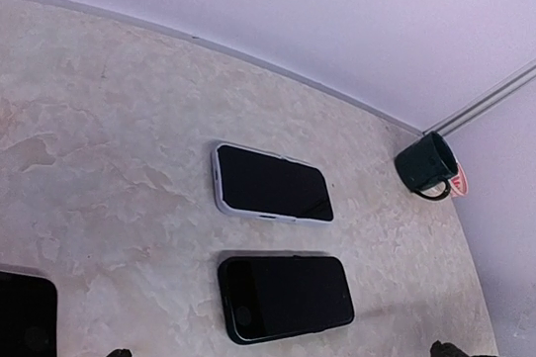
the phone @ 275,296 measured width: 7.5 centimeters
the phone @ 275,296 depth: 30.3 centimeters
